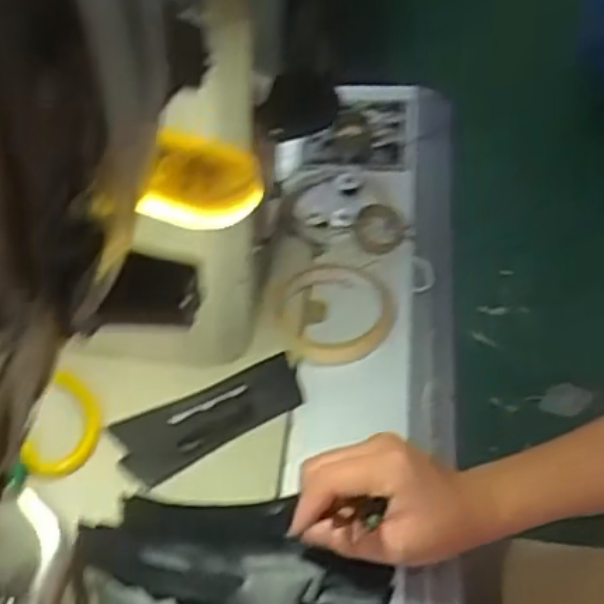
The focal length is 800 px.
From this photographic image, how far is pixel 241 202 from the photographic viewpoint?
0.894ft

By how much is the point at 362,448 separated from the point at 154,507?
0.431 ft

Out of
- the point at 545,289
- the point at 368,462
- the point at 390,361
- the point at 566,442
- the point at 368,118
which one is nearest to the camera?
the point at 368,462

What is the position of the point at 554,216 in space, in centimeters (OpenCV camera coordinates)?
(51.0, -17.4, 161.1)

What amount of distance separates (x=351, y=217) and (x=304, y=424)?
0.204 metres

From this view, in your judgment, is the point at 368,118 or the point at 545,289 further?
the point at 545,289

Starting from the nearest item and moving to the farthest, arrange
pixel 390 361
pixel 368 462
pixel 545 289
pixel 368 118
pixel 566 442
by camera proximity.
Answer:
pixel 368 462 → pixel 566 442 → pixel 390 361 → pixel 368 118 → pixel 545 289

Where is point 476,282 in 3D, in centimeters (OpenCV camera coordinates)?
(36.2, -4.1, 165.5)

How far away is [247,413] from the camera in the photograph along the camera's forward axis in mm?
550

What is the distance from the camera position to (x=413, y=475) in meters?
0.434

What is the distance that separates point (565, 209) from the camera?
5.256ft

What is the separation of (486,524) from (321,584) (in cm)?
10.1

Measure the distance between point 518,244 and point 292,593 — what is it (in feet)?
4.224

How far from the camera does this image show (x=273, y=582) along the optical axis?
46.0 cm

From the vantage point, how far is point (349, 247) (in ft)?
2.182

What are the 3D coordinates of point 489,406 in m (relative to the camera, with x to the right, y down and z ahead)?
(0.350, 0.195, 1.487)

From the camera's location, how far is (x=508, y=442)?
1.426 metres

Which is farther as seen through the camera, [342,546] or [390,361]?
[390,361]

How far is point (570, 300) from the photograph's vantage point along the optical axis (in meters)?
1.569

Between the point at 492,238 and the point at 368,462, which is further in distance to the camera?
the point at 492,238

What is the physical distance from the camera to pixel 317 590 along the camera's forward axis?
1.507 feet

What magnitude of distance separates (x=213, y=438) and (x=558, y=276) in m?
1.206

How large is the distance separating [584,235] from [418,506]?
4.130 feet
